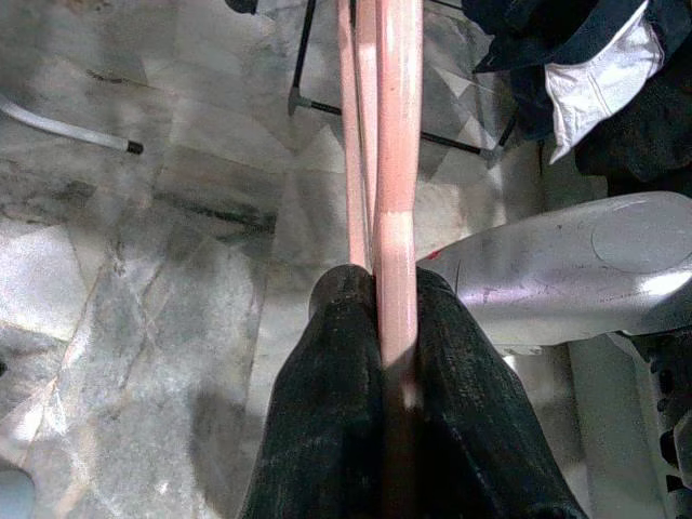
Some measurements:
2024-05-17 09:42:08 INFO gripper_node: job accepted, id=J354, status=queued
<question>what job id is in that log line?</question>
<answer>the job id is J354.</answer>
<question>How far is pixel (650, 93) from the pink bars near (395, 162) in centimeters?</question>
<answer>64.1</answer>
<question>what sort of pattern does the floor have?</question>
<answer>marbled, with cloudy grey and white patches</answer>
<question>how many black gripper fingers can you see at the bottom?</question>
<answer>there are two black gripper fingers.</answer>
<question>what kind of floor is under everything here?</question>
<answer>it's a grey stone-look tiled floor, like marble.</answer>
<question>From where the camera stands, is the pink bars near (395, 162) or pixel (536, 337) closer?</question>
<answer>pink bars near (395, 162)</answer>
